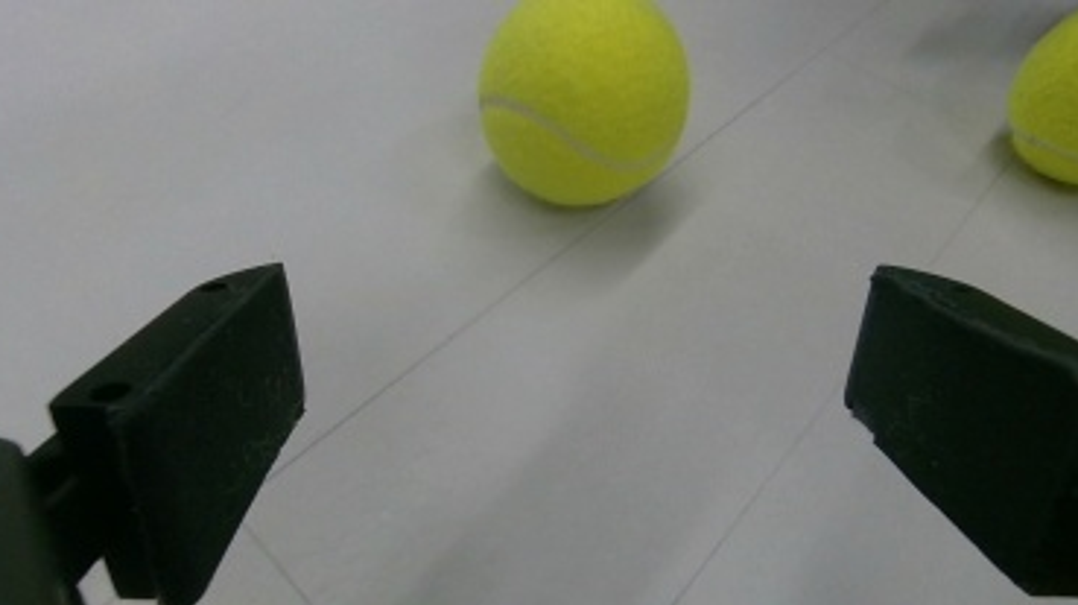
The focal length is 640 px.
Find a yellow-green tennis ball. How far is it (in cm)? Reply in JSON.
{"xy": [582, 77], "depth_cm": 17.1}
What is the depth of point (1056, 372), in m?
0.065
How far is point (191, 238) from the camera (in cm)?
20.2
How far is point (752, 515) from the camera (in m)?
0.162
